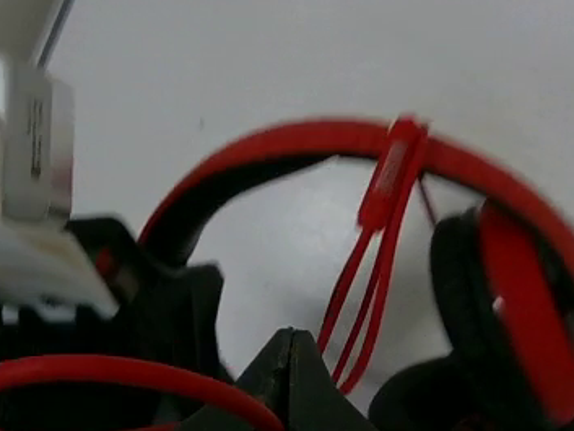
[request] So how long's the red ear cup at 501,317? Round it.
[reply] Roughly 9 centimetres at its longest.
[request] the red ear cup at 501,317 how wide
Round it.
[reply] 4 centimetres or so.
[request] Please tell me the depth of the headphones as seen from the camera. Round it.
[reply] Its depth is about 24 centimetres.
